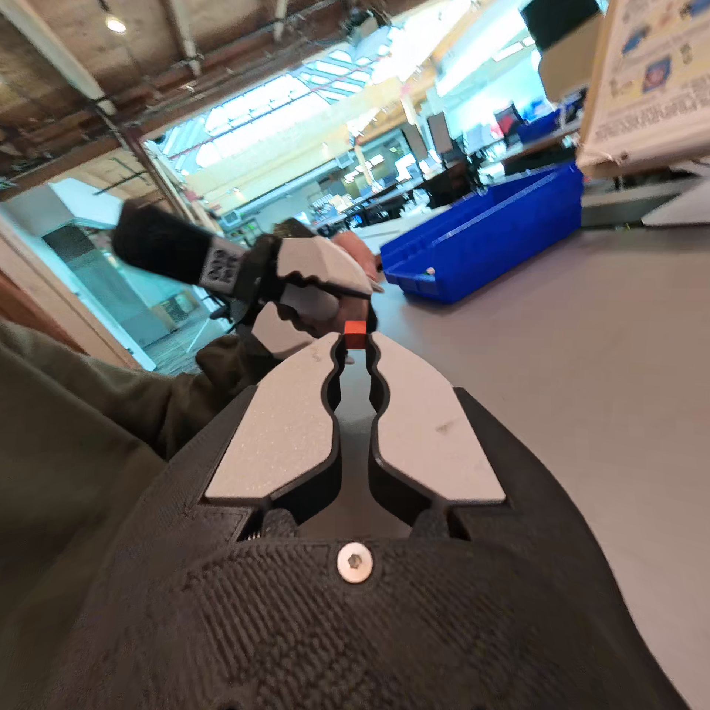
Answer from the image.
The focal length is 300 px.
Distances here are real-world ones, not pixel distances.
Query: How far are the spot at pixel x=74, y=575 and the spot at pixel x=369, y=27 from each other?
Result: 6.06 meters
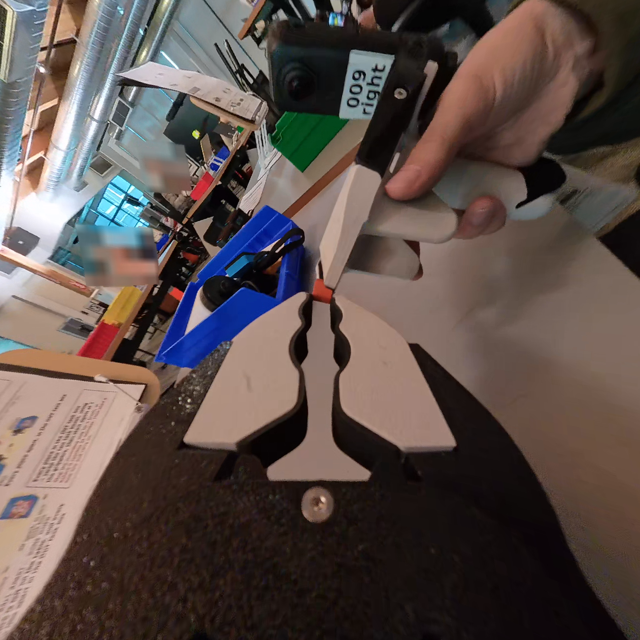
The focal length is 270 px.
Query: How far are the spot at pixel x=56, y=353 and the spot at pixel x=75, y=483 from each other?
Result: 0.21 meters
